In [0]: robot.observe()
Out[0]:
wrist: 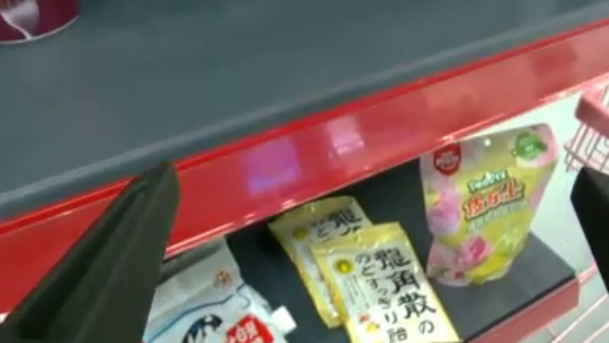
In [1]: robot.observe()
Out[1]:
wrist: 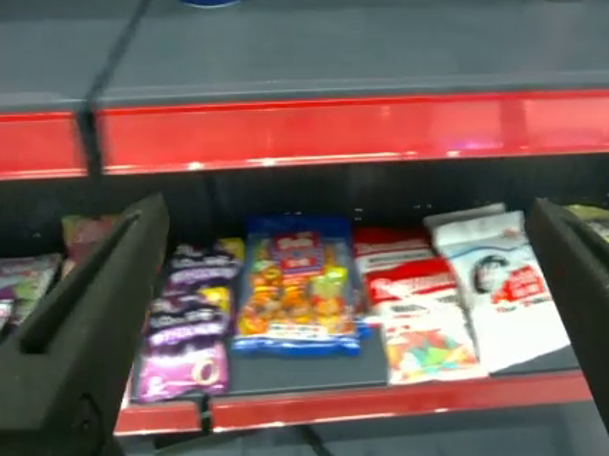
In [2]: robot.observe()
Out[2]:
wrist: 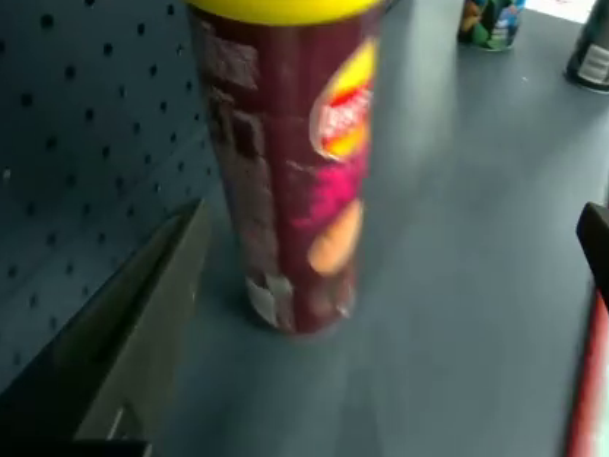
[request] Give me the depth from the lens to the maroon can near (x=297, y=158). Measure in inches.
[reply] 9.3 inches
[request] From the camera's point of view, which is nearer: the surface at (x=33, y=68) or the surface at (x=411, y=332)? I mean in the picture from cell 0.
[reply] the surface at (x=33, y=68)
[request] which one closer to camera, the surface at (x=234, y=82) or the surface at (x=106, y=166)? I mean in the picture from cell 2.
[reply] the surface at (x=234, y=82)
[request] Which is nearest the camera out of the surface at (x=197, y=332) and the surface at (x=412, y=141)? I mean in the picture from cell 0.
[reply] the surface at (x=412, y=141)
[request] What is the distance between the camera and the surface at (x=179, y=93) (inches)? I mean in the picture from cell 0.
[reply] 10.4 inches
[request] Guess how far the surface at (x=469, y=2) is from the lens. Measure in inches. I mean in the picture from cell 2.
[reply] 23.3 inches
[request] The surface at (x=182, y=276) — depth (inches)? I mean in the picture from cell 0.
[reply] 24.3 inches
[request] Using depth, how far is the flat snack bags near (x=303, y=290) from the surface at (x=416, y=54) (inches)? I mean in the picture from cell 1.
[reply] 15.6 inches
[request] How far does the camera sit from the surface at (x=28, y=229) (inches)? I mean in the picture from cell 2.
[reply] 12.2 inches
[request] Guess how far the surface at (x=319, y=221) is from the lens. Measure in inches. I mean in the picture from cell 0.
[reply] 28.9 inches
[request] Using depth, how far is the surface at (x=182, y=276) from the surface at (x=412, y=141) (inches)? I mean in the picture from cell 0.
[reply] 16.7 inches
